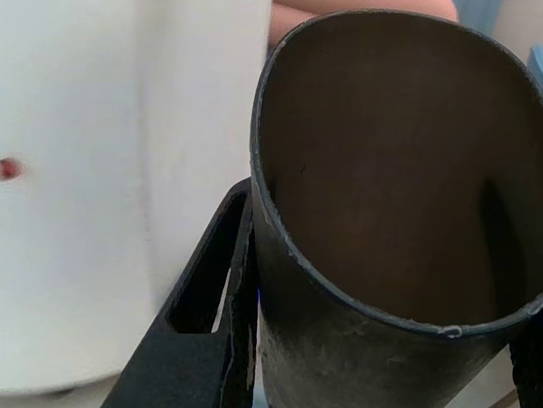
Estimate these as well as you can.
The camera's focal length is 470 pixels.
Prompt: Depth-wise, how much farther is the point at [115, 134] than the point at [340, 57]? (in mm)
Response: Around 86 mm.

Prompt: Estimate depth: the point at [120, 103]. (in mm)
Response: Around 178 mm.

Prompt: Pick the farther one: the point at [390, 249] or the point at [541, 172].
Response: The point at [390, 249].

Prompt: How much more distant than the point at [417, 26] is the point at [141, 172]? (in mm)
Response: Around 104 mm.

